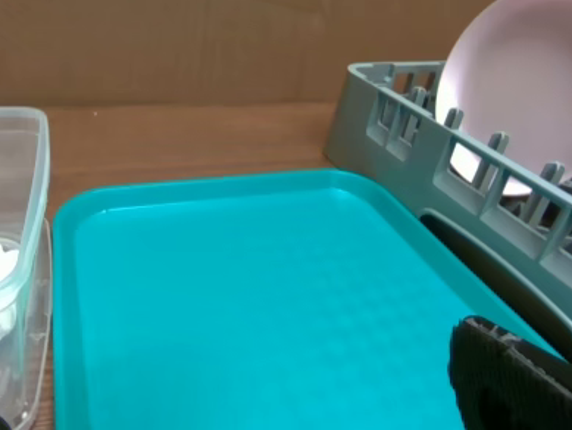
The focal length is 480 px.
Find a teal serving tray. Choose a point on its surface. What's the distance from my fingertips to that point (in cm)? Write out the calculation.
Where the fingertips would meet: pixel (220, 335), depth ≈ 9.5 cm
Teal serving tray: pixel (263, 298), depth ≈ 33.4 cm
Ahead = object depth − fingertip depth = 33.4 − 9.5 = 23.9 cm
Right of the fingertips ≈ 2.8 cm
Down from the fingertips ≈ 5.8 cm
Total distance = √(ahead² + right² + down²) = √(23.9² + 2.8² + 5.8²) = 24.8 cm
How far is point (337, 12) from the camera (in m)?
0.62
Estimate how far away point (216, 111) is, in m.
0.62
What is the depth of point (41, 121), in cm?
31.4
